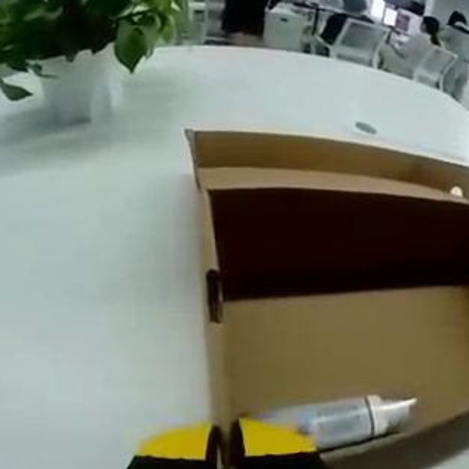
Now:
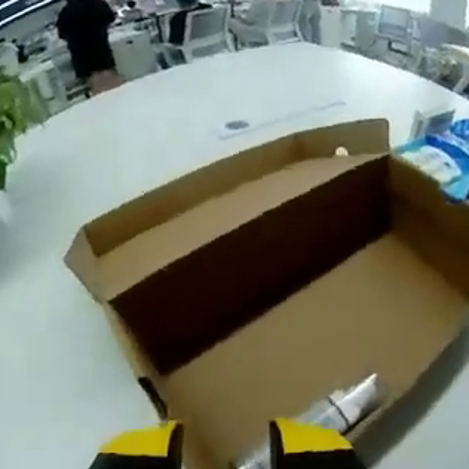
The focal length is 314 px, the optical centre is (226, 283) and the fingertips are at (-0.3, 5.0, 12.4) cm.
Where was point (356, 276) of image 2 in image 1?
[422, 307]
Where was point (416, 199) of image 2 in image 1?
out of view
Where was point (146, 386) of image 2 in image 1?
[211, 281]
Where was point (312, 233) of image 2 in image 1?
[408, 243]
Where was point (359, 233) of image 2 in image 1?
[443, 271]
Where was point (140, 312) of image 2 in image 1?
[228, 223]
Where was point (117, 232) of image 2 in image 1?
[225, 157]
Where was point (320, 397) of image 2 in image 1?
[359, 394]
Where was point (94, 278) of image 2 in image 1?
[199, 170]
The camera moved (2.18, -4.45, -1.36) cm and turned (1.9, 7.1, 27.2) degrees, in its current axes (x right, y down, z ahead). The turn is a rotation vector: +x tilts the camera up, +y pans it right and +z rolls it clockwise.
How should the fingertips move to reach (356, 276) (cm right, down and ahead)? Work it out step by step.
Same point in image 1: (422, 307)
Lens distortion: too large to triangulate
Depth ≈ 28.7 cm
Right of the camera ≈ 12.6 cm
Down from the camera ≈ -0.7 cm
Offset = (right, down, depth) − fingertips = (12.6, -0.7, 28.7) − (-0.3, 5.0, 12.4) = (12.9, -5.7, 16.3) cm
Would closing now pinch that exact spot? no
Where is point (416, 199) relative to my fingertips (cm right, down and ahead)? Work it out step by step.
Same point in image 1: out of view, so can't triangulate
Depth ≈ 26.1 cm
Right of the camera ≈ 18.7 cm
Down from the camera ≈ -8.3 cm
Offset = (right, down, depth) − fingertips = (18.7, -8.3, 26.1) − (-0.3, 5.0, 12.4) = (19.0, -13.3, 13.7) cm
Would closing now pinch that exact spot? no
